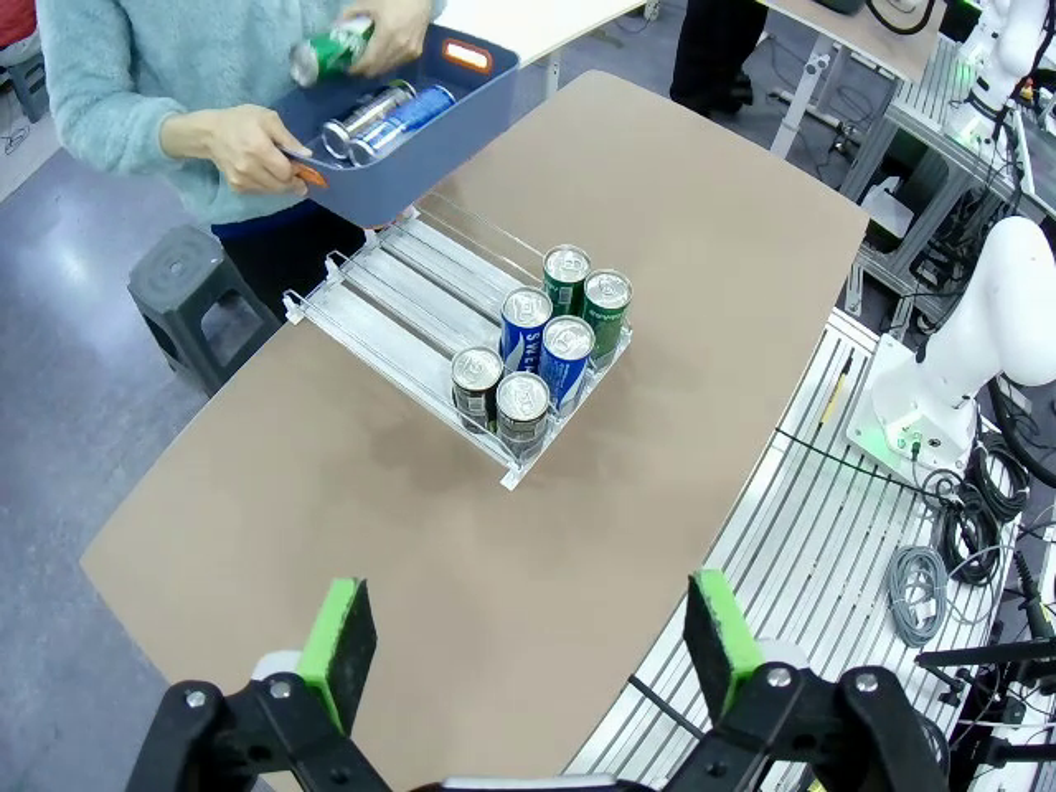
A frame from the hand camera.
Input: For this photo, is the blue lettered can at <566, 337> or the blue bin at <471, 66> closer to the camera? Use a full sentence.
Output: Of the blue lettered can at <566, 337> and the blue bin at <471, 66>, nearest the camera position is the blue lettered can.
